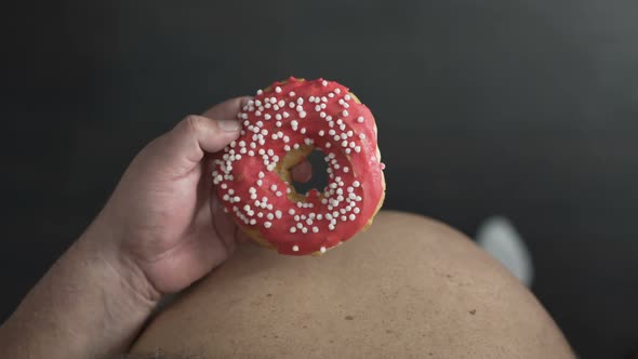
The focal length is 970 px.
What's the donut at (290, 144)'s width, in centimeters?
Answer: 8.9 centimeters
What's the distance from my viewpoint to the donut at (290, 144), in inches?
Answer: 19.2 inches
